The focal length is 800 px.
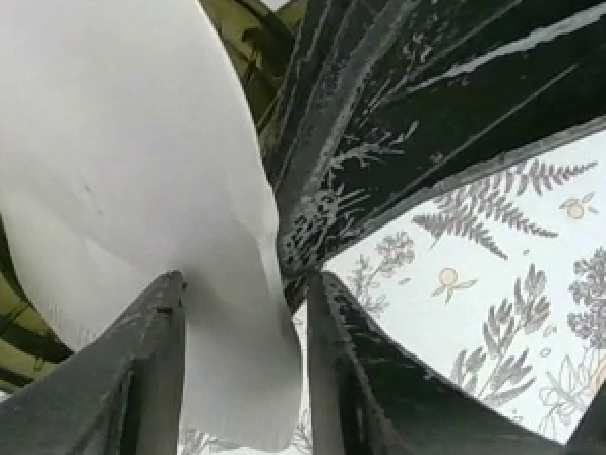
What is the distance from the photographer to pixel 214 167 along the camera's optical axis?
0.135m

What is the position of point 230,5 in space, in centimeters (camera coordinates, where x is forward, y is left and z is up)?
(18.6, 1.7, 5.3)

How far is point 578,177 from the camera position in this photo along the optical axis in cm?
40.7

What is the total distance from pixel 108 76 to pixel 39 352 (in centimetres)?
7.6

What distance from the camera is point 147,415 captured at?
3.84 inches

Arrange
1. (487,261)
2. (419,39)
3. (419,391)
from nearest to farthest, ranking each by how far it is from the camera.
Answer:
(419,391), (419,39), (487,261)

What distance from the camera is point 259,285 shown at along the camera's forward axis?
0.473 ft

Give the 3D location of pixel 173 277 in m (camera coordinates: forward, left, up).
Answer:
(0.148, 0.024, -0.009)

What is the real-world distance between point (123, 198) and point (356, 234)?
4.3 cm

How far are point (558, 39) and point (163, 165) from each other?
0.237ft

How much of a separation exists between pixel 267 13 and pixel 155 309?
8.9cm

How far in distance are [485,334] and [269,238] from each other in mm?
270

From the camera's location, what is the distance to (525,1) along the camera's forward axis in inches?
5.20

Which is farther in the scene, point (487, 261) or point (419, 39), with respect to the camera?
point (487, 261)

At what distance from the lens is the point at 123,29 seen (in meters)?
0.127

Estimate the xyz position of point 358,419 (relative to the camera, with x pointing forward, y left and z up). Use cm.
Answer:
(8.9, -0.6, -2.1)

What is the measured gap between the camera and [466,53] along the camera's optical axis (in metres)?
0.132

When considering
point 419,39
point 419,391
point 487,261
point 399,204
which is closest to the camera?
point 419,391

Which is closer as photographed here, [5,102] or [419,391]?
[419,391]

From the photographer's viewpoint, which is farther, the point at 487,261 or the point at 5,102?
the point at 487,261

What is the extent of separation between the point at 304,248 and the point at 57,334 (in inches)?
2.91

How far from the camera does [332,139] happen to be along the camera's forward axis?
13.1 cm

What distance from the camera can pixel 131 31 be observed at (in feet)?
0.416
